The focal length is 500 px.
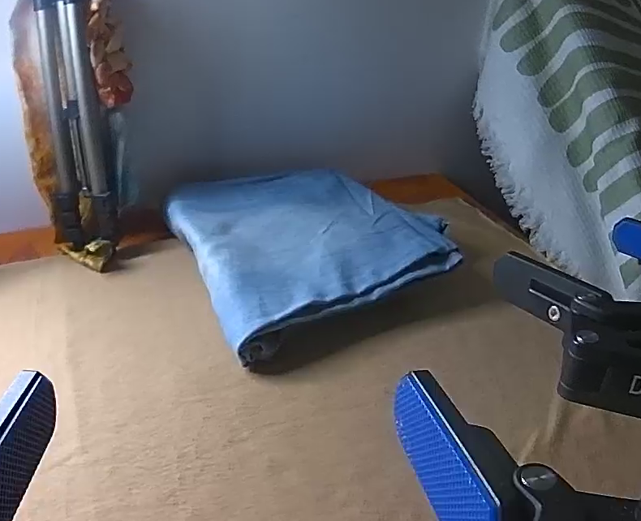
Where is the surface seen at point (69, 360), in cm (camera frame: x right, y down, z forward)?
(-19.0, 8.0, 34.5)

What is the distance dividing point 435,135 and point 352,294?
0.32 meters

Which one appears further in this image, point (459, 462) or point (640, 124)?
point (640, 124)

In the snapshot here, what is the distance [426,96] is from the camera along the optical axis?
586 mm

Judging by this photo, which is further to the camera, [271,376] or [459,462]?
[271,376]

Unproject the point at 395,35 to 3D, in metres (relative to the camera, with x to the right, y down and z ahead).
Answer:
(0.093, -0.251, 0.523)

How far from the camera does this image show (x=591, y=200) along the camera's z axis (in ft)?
1.80

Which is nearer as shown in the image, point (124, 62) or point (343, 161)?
point (124, 62)

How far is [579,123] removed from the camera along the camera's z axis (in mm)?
531

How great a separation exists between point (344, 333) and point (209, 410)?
133 mm

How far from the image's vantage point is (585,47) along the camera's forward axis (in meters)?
0.50

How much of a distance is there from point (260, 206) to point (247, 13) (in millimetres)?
197

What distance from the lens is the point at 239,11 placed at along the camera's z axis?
1.459 ft

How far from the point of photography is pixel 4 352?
1.108ft

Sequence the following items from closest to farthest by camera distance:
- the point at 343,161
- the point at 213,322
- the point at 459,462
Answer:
the point at 459,462 → the point at 213,322 → the point at 343,161

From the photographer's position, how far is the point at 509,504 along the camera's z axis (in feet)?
0.24

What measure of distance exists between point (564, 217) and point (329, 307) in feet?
1.15

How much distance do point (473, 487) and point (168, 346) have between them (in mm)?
333

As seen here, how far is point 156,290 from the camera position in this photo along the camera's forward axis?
1.414 feet

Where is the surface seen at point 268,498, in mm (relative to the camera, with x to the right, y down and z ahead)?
(-27, 147, 282)

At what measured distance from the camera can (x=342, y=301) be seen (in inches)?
15.76

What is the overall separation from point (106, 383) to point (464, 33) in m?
0.55

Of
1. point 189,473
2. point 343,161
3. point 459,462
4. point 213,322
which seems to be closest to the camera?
point 459,462
